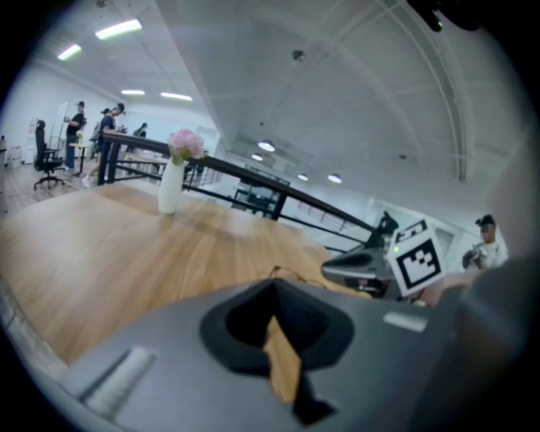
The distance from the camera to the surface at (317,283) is 13.4 in.
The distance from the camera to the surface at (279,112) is 125.9 in.
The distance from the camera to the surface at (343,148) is 151.3 in.
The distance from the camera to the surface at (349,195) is 216.3 in.
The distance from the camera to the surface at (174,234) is 11.8 in.
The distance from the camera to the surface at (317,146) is 172.3 in.
